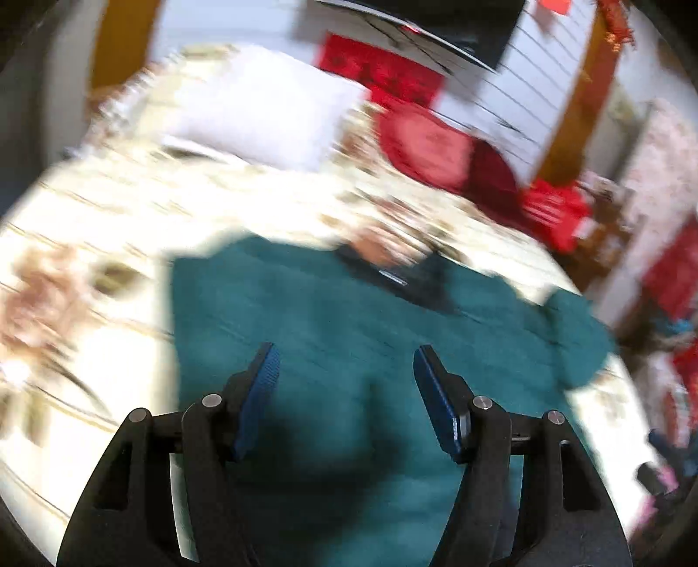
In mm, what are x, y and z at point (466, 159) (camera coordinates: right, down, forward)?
(467, -491, 884)

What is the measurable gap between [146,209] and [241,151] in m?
0.268

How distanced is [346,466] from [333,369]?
77 millimetres

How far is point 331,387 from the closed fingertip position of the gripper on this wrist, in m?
0.073

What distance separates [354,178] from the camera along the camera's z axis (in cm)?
62.3

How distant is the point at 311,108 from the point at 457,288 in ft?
1.688

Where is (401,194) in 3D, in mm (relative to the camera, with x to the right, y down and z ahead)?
(140, -231, 635)

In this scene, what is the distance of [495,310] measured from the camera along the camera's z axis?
0.337 metres

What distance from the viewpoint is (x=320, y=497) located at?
128 millimetres

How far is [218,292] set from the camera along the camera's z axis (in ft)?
0.693

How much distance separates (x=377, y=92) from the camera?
0.782 meters

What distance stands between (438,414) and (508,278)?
0.506 meters

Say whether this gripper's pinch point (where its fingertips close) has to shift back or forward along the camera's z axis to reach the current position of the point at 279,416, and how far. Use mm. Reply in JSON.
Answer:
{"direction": "forward", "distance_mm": 29}

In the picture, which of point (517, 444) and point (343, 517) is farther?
point (343, 517)

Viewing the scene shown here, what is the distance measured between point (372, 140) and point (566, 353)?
32.32 inches

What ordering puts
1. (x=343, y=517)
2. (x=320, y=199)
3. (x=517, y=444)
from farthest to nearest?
(x=320, y=199) > (x=343, y=517) > (x=517, y=444)

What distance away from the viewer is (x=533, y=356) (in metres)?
0.298

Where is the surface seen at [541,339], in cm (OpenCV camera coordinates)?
(28.1, 7.6, 30.5)

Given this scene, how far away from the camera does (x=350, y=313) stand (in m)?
0.252

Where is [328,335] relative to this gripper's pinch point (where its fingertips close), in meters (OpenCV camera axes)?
(-0.014, 0.006, 0.093)

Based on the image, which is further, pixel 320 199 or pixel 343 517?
pixel 320 199

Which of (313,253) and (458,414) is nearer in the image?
(458,414)

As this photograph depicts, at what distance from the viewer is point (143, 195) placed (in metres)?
0.315

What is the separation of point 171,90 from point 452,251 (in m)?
0.795

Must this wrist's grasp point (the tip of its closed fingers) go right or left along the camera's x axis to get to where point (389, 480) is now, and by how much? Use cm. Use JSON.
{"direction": "right", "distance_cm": 3.0}

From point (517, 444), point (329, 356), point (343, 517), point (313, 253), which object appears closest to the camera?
point (517, 444)

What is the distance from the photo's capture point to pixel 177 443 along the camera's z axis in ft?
0.201
